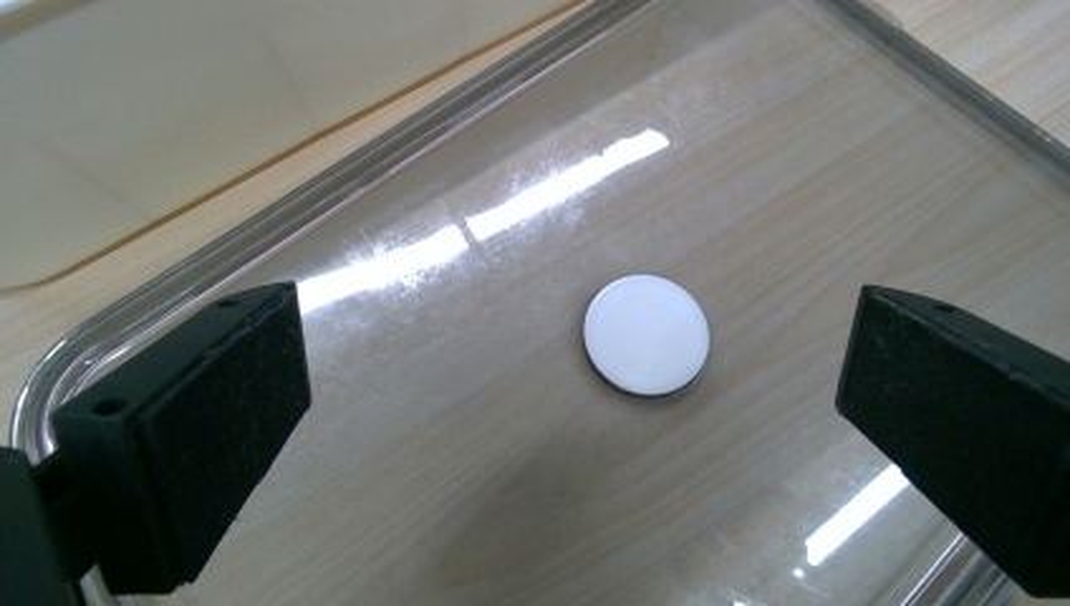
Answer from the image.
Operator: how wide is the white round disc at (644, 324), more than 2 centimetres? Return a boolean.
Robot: True
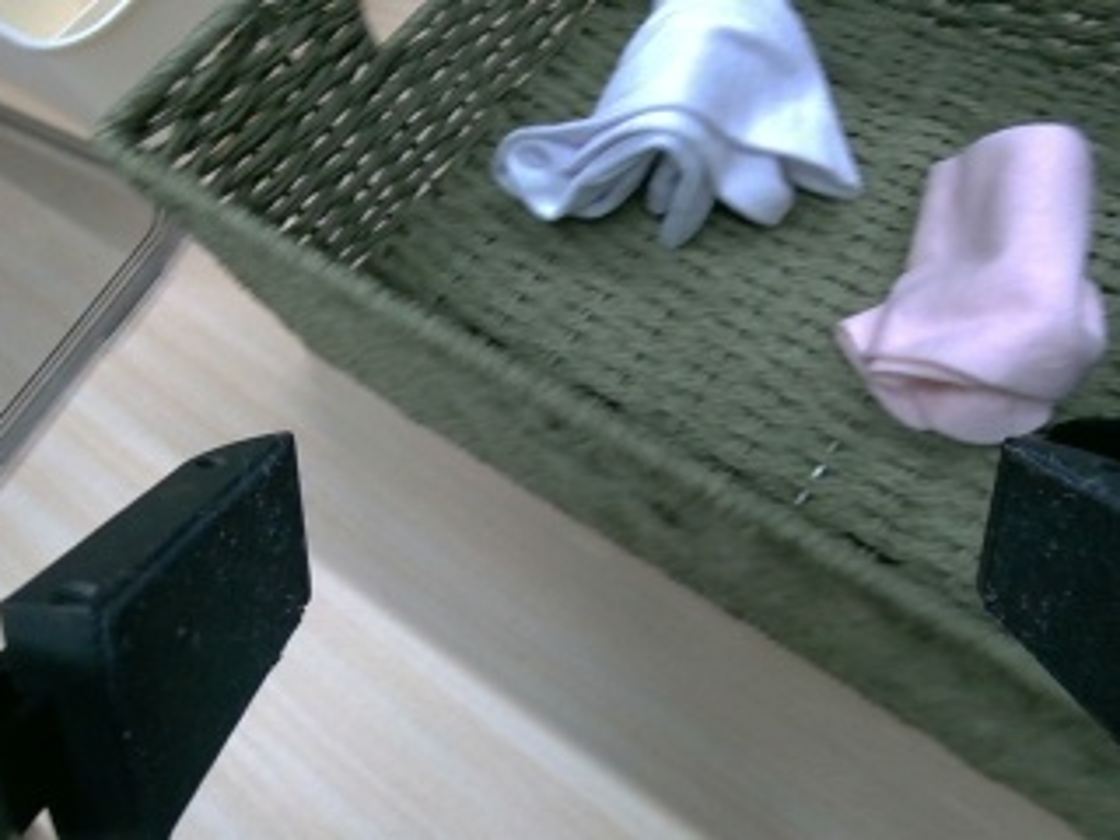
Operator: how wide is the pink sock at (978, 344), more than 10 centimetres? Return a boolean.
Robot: False
